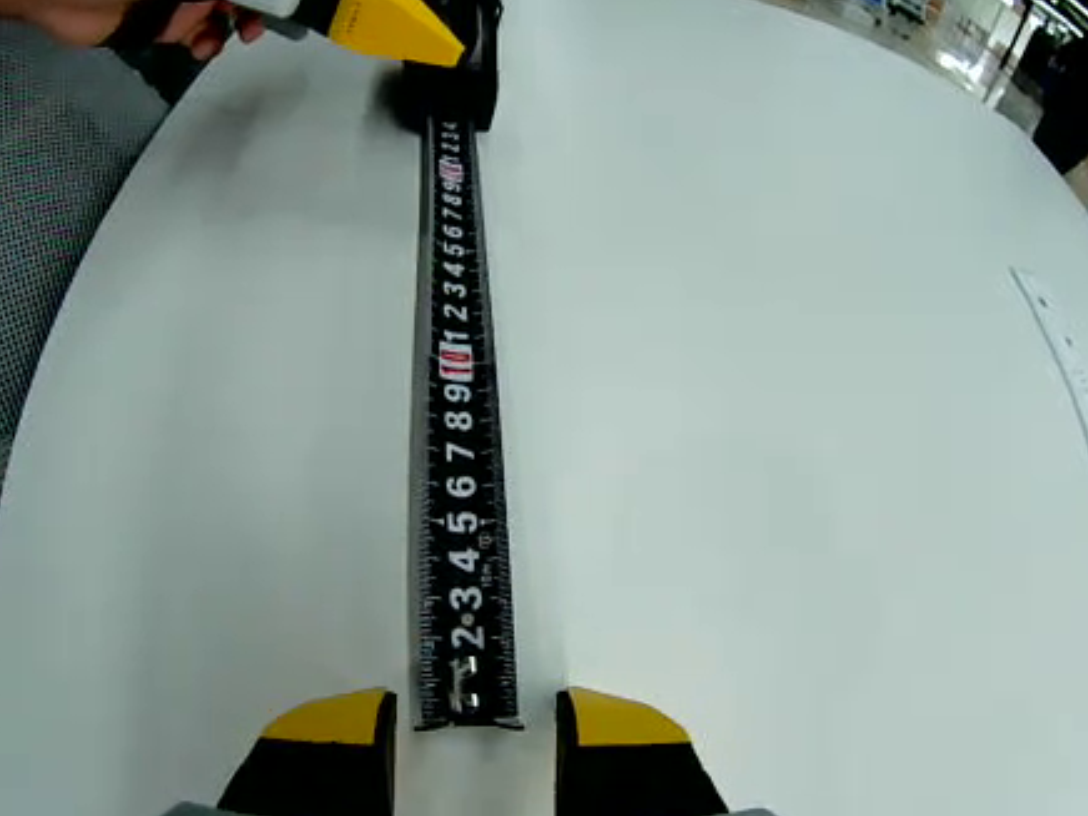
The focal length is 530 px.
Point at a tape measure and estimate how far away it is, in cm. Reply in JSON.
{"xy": [462, 542], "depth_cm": 13.8}
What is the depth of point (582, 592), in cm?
14.0
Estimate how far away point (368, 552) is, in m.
0.15
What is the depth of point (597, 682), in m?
0.13
